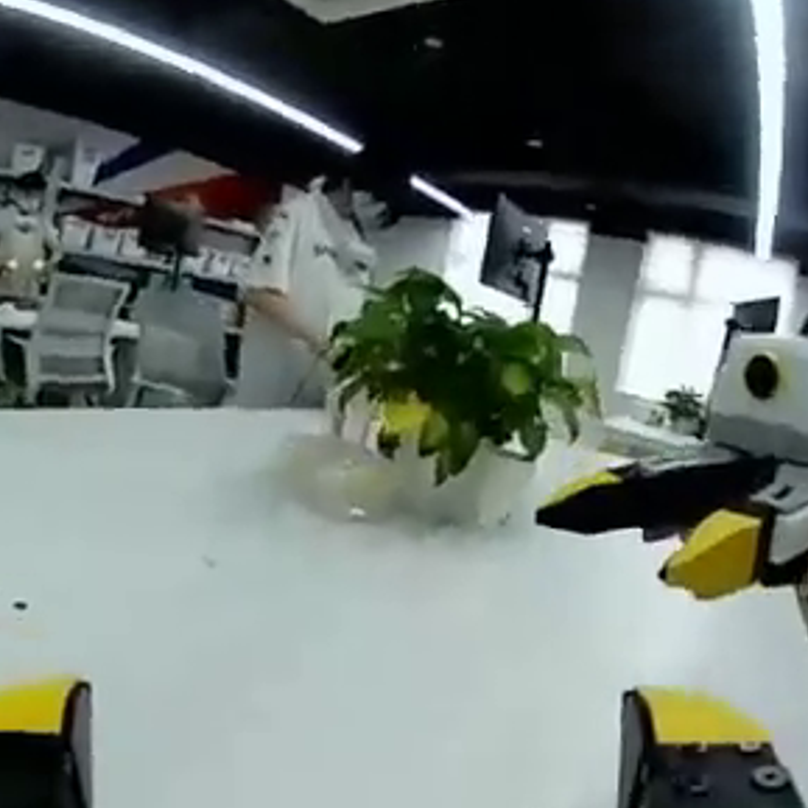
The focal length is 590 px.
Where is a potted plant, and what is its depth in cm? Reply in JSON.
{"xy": [468, 392], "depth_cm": 75.1}
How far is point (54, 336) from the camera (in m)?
2.679
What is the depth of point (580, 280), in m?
5.300
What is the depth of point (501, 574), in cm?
64.7
